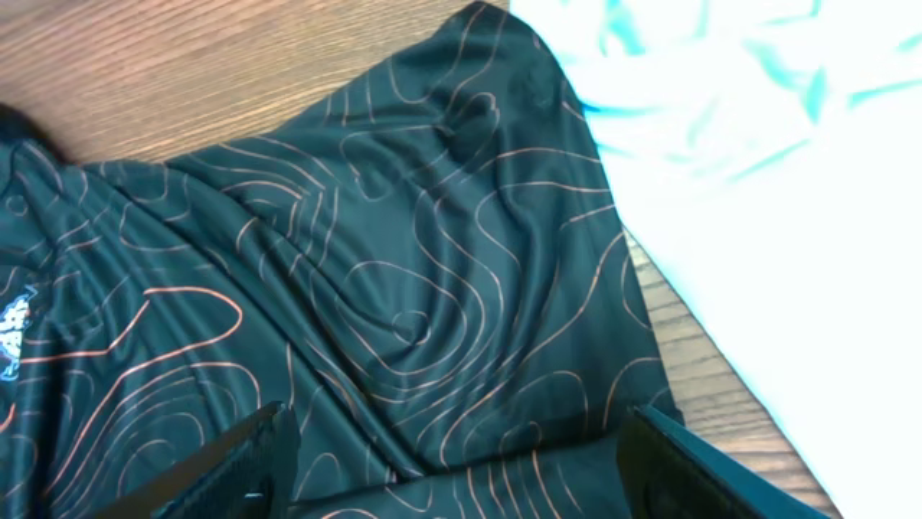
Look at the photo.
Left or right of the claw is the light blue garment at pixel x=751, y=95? right
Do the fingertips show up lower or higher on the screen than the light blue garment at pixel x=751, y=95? lower
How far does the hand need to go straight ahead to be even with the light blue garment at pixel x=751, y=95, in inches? 5.9 inches
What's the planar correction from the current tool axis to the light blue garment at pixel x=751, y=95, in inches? 5.2 inches to the right / 2.0 inches up
